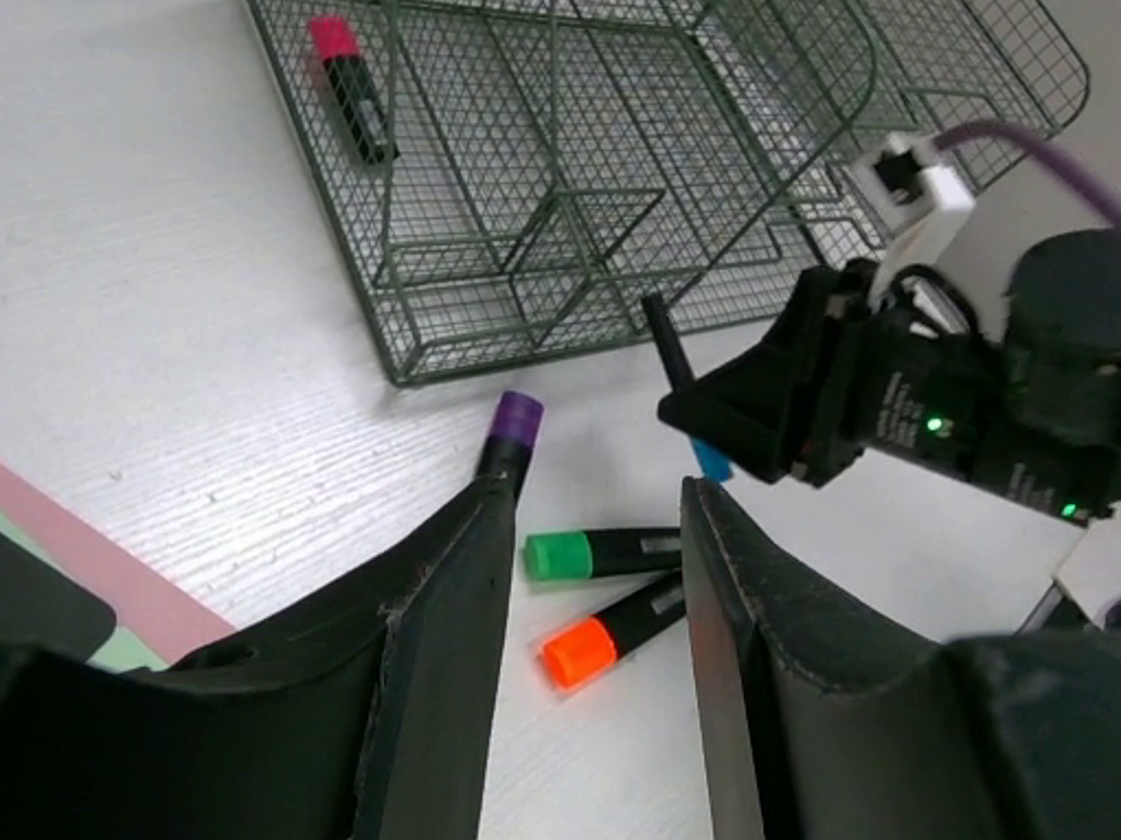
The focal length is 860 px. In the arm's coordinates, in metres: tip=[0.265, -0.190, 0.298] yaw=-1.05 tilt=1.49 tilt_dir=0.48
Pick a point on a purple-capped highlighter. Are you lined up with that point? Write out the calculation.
Purple-capped highlighter: at (507, 450)
Going straight down, the gripper lands at: (303, 776)
Gap right in the image ≈ 0.070 m
Gap up in the image ≈ 0.167 m
Image right, in the arm's axes = (cos(yaw), sin(yaw)) = (cos(-1.05), sin(-1.05)) = (0.498, -0.867)
Image up, in the arm's axes = (-sin(yaw), cos(yaw)) = (0.867, 0.498)
Move = gap right × image right + gap up × image up = 0.070 × (0.498, -0.867) + 0.167 × (0.867, 0.498) = (0.180, 0.022) m
Goal = tip + move = (0.265, -0.190) + (0.180, 0.022) = (0.445, -0.168) m
Distance to move = √(0.180² + 0.022²) = 0.181 m
Lined up (within 0.02 m)? 0.181 ≥ 0.02, so no
